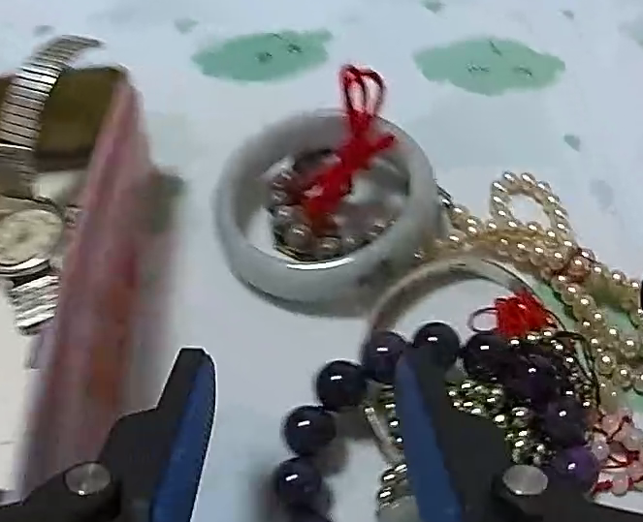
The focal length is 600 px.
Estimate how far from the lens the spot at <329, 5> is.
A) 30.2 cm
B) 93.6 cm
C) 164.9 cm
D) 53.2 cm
A
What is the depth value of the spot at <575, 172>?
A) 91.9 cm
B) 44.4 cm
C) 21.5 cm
C
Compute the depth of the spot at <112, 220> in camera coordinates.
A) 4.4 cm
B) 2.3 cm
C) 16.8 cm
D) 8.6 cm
C
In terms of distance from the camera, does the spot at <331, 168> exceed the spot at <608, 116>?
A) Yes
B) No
B
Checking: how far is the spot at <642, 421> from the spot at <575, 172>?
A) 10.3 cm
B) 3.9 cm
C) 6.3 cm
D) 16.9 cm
A
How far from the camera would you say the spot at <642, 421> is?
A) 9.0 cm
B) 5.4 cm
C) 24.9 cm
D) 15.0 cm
D
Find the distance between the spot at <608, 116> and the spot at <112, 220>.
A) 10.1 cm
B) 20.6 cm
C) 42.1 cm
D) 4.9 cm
B
